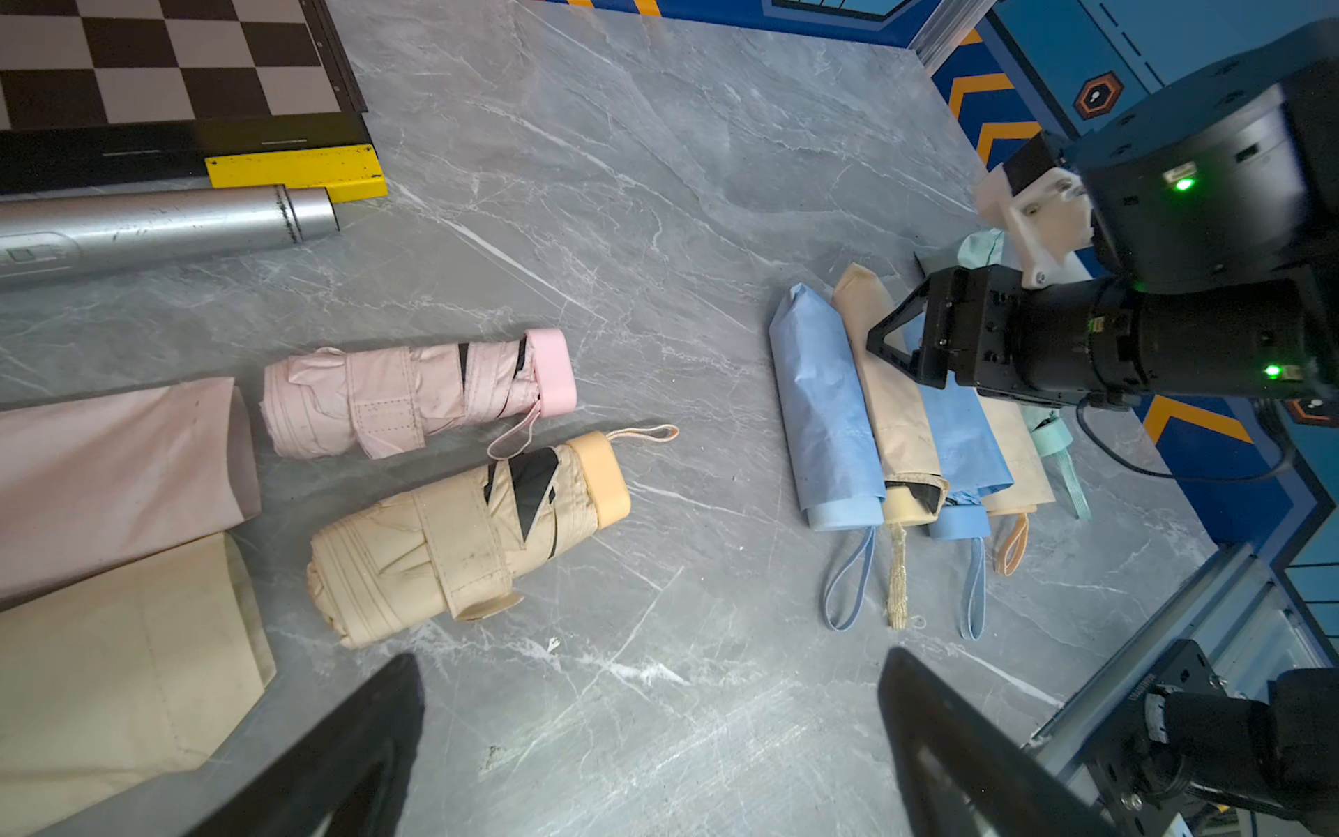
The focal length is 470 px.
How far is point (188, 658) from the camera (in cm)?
19.7
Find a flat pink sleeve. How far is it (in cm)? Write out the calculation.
Pixel: (116, 465)
Endpoints: (106, 396), (133, 560)
Size in pixels = sqrt((133 - 106)^2 + (560 - 396)^2) = 166 px
True size ≈ 8.0 cm
Distance = focal length * true size / size in pixels = 470 * 8.0 / 166 = 22.7 cm
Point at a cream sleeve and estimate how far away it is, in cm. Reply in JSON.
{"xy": [123, 667], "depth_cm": 18.8}
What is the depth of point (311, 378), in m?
0.23
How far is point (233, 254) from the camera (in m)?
0.28
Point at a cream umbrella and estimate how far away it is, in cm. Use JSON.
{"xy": [448, 542], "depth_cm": 22.7}
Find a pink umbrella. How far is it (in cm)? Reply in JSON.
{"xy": [406, 399], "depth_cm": 24.8}
